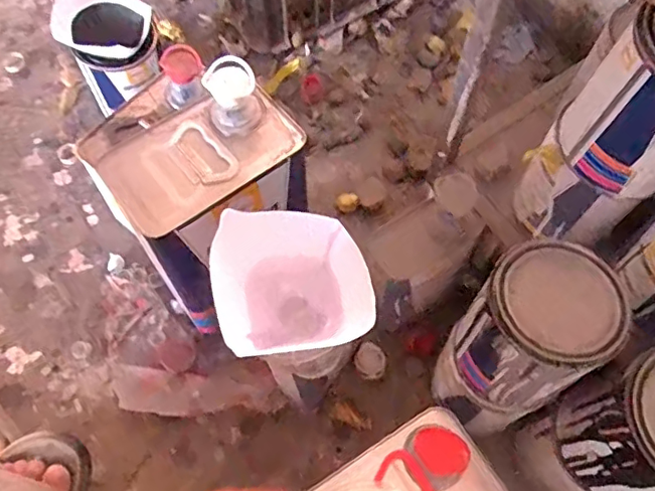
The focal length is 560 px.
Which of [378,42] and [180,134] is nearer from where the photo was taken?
[180,134]

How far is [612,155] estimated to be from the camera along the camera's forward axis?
0.45 m

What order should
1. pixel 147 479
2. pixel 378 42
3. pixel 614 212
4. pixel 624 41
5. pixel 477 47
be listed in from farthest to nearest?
1. pixel 378 42
2. pixel 147 479
3. pixel 614 212
4. pixel 477 47
5. pixel 624 41

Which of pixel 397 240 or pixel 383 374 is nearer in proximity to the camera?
pixel 397 240

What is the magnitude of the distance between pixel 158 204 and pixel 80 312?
31.6 centimetres

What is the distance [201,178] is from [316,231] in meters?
0.12

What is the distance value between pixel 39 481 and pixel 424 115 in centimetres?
67.1

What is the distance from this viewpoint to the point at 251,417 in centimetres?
66.3

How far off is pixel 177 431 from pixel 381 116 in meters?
0.52

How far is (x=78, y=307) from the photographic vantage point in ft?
2.35

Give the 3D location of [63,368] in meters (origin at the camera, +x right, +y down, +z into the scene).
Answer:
(-0.320, 0.149, 0.684)

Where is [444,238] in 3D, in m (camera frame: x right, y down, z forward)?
(0.114, -0.006, 0.553)

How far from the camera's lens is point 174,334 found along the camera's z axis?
700 millimetres

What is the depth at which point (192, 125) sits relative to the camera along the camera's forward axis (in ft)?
1.70

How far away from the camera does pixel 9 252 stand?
736 millimetres

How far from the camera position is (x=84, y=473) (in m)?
0.60

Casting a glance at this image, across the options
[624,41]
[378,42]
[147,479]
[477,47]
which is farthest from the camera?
[378,42]

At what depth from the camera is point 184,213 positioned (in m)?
0.47

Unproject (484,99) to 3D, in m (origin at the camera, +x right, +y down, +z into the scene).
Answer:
(0.251, -0.234, 0.903)

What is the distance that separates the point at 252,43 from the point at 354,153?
24.2 centimetres

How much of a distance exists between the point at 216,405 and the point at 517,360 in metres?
0.36

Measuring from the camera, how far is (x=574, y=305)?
1.421ft

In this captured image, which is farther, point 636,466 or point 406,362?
point 406,362
